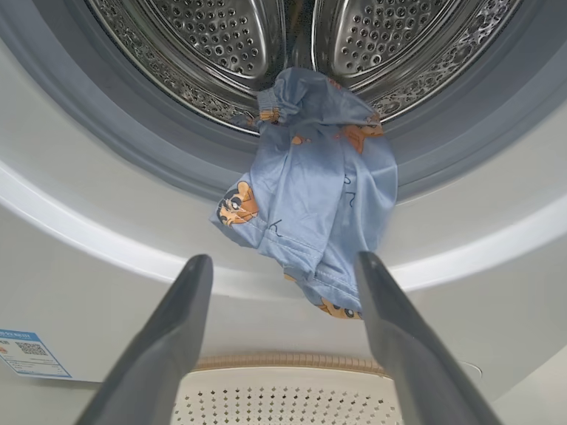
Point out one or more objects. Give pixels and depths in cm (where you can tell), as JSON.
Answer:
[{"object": "hanging garment", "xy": [283, 259]}, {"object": "blue label sticker", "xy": [21, 351], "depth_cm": 34.7}]

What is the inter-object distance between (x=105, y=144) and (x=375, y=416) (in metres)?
0.353

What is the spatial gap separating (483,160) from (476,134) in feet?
0.058

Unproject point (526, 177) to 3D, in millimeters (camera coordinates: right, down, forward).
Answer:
(155, -23, 233)

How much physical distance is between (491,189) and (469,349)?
6.87 inches

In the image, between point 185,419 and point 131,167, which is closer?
point 131,167

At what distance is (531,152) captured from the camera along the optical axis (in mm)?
219

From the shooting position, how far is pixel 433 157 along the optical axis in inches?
9.00

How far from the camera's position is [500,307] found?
0.962ft

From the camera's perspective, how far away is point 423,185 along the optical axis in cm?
24.0

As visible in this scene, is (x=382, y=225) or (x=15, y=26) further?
(x=382, y=225)

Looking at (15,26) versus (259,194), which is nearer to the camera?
(15,26)

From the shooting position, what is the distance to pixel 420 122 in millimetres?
249

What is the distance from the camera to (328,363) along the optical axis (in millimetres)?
331

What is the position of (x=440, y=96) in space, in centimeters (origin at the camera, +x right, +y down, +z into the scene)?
(10.8, -8.0, 25.3)

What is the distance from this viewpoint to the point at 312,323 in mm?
315

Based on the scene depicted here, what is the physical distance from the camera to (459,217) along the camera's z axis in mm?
259

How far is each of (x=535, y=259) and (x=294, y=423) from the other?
0.289 metres
